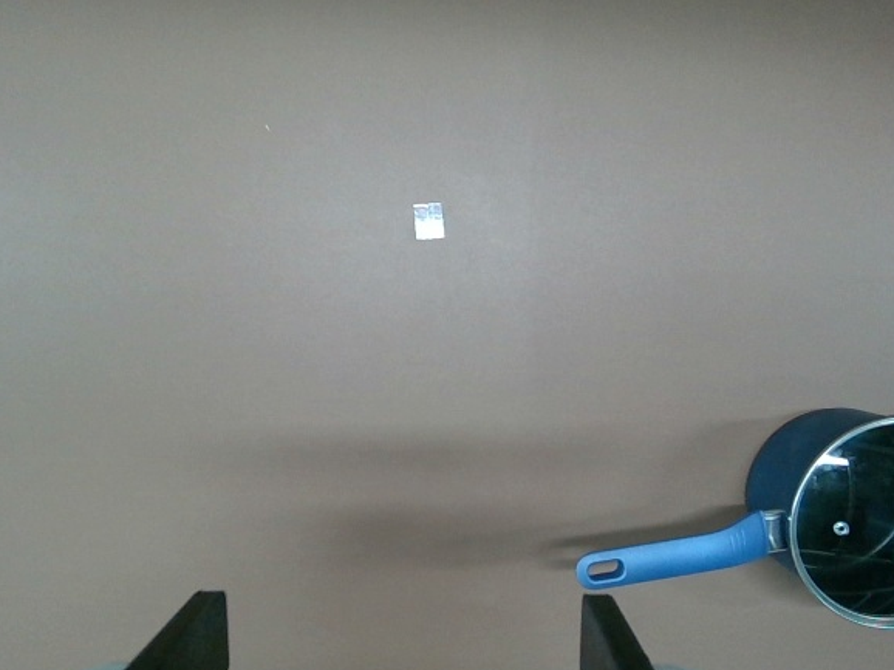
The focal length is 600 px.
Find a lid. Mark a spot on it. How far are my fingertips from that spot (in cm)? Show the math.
Where the fingertips would meet: at (406, 604), depth ~ 16.4 cm
Lid: at (860, 534), depth ~ 48.2 cm
Ahead = object depth - fingertip depth = 48.2 - 16.4 = 31.8 cm
Right of the fingertips ~ 34.9 cm
Down from the fingertips ~ 6.5 cm
Total distance = sqrt(ahead**2 + right**2 + down**2) = sqrt(31.8**2 + 34.9**2 + 6.5**2) = 47.7 cm
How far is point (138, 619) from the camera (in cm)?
55.7
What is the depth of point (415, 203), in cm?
52.3
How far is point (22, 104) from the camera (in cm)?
51.3
